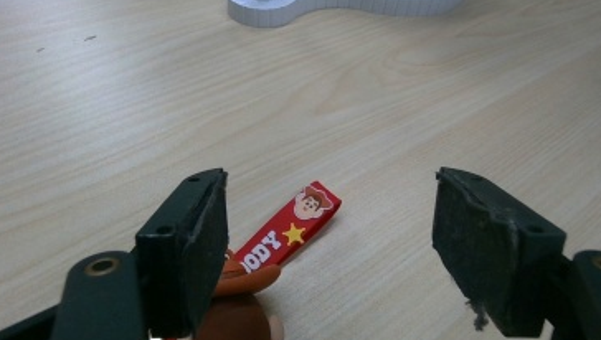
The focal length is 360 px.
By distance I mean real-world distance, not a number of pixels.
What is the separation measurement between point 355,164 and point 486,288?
0.127m

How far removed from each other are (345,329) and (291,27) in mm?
229

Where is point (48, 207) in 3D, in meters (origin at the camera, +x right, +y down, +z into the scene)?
(-0.120, 0.018, 0.170)

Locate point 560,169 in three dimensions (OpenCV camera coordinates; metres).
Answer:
(0.154, 0.000, 0.209)

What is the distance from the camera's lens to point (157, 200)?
176 mm

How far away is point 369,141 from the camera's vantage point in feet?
0.695

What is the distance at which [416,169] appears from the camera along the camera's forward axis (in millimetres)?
201

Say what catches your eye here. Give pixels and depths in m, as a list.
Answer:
- red keychain (286, 235): 0.158 m

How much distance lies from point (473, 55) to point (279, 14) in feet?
0.509

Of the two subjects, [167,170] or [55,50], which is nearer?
[167,170]

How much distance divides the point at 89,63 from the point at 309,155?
16.5cm

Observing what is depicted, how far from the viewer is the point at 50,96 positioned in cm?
21.8

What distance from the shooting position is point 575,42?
303mm

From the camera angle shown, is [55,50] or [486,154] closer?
[486,154]

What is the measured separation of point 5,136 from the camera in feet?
0.642

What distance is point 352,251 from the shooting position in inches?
6.57

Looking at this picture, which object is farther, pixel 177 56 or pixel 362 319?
pixel 177 56

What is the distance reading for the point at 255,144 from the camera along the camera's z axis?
0.668 feet
